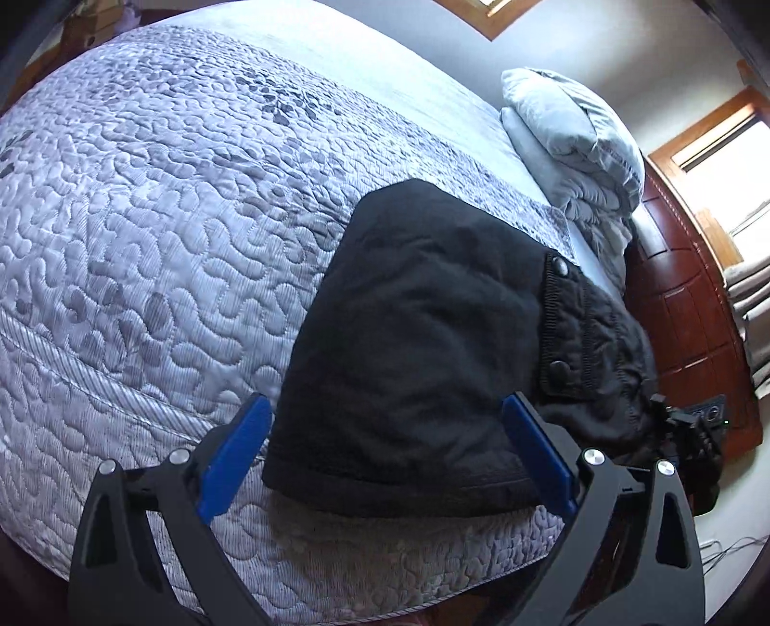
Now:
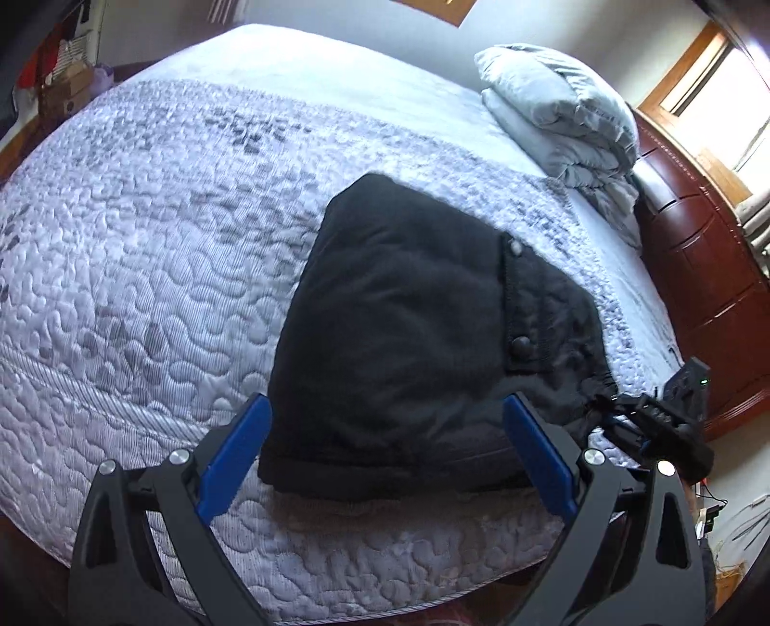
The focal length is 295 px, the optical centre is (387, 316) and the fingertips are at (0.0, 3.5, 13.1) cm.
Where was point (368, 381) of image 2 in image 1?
[391, 394]
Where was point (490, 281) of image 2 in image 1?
[530, 300]
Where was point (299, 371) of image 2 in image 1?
[319, 373]
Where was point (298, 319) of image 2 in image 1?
[324, 317]
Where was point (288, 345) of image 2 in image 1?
[311, 344]
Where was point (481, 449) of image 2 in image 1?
[500, 477]
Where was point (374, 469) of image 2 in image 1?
[387, 487]
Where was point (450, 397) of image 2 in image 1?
[476, 420]
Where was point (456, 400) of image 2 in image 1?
[482, 424]
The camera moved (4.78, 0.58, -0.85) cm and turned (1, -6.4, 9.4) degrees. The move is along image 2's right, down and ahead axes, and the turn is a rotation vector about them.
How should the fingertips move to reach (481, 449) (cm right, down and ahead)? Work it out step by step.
Same point in image 1: (500, 477)
Lens distortion: too large to triangulate
Depth ≈ 17.2 cm
Right of the camera ≈ 6.1 cm
Down from the camera ≈ 8.7 cm
From the fingertips = (right, down, depth) - fingertips = (6.1, 8.7, 17.2) - (0.0, 3.5, 13.1) = (6.1, 5.2, 4.1) cm
If I closed now, would that point be between the fingertips? no
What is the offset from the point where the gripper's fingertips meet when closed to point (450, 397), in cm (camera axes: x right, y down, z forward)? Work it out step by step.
Same point in image 1: (476, 420)
Lens distortion: small
Without the rotation = (476, 420) rotated by (-1, 6.4, -9.4) degrees = (531, 411)
Parallax in x = 531 - 450 = 81 px
Pixels from centre = 531 - 387 = 144 px
Depth = (focal length · move right - pixels from centre · move ahead) / parallax = (295 · 4.78 - 144 · (-0.85)) / 81 = (1410.1 - (-122.4)) / 81 = 1532.5 / 81 = 18.9 cm
Right of the camera ≈ 4.2 cm
Down from the camera ≈ 5.4 cm
From the fingertips = (right, down, depth) - fingertips = (4.2, 5.4, 18.9) - (0.0, 3.5, 13.1) = (4.2, 1.9, 5.8) cm
If I closed now, would that point be between the fingertips? no
